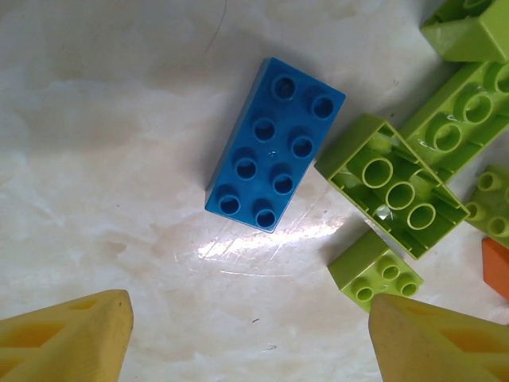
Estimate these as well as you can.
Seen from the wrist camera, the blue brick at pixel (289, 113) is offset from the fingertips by 1.4 centimetres to the right.
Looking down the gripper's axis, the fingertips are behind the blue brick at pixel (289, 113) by 4.8 centimetres.
